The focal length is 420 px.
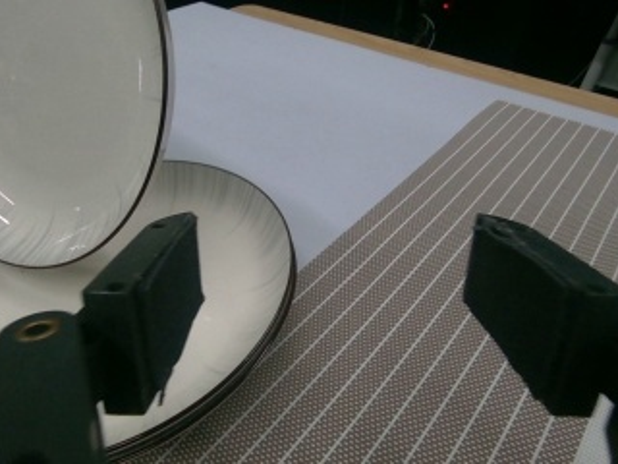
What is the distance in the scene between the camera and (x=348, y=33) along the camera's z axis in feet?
1.88

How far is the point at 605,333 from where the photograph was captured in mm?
69

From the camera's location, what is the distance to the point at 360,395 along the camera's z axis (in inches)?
7.46

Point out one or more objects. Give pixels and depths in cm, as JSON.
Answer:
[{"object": "striped brown mat", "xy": [427, 260], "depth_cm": 24.9}]

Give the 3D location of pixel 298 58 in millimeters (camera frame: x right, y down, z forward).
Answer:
(-12, -197, 476)

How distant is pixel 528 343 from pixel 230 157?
28.1 cm

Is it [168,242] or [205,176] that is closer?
[168,242]

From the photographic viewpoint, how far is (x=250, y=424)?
0.591 ft

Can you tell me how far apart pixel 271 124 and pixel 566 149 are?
241 mm

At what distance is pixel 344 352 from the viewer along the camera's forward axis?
0.673ft

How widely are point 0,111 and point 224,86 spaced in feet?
0.78

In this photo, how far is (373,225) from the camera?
272 millimetres

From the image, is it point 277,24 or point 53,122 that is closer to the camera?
point 53,122

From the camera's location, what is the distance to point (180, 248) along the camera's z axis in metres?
0.09

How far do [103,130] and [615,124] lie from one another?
399 millimetres

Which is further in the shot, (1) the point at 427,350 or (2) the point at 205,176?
(2) the point at 205,176

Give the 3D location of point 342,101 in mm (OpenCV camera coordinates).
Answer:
(32, -124, 399)

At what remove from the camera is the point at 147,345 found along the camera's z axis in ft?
0.23
